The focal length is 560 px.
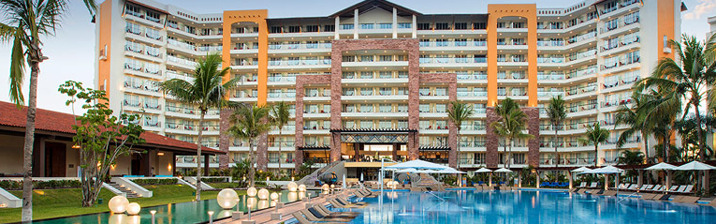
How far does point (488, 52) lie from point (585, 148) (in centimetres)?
1531

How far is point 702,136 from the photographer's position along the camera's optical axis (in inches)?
1235

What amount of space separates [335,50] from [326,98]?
18.6ft

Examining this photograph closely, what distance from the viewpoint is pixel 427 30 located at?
67.2 metres

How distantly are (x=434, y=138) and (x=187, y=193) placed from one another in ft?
114

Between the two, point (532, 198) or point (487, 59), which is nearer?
point (532, 198)

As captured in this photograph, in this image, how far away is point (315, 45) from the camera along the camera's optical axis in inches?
2687

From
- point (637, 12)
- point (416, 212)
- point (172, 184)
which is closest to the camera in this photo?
point (416, 212)

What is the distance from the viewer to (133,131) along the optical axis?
87.3ft

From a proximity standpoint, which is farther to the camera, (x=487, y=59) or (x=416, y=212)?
(x=487, y=59)

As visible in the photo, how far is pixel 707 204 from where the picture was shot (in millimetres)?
26701

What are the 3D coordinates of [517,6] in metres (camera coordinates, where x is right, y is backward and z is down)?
(18.75, -65.12, -12.46)

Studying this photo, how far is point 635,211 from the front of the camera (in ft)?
77.5

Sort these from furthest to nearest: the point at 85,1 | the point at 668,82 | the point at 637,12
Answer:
1. the point at 637,12
2. the point at 668,82
3. the point at 85,1

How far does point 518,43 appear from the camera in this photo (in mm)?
66698

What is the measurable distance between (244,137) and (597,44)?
134 feet

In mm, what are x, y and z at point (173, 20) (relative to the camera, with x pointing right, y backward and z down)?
(-22282, -68296, -11106)

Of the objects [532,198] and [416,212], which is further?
[532,198]

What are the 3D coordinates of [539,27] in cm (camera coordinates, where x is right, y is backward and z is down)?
(2210, -6722, -1025)

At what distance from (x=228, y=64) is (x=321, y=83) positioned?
43.0ft

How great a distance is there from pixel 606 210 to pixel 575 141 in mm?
40965

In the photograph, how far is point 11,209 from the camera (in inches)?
829

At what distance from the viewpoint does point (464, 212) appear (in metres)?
22.8
